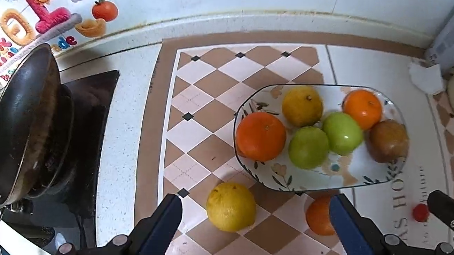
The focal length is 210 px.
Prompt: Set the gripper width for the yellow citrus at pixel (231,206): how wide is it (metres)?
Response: 0.059 m

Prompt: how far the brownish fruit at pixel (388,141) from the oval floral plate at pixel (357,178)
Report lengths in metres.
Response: 0.068 m

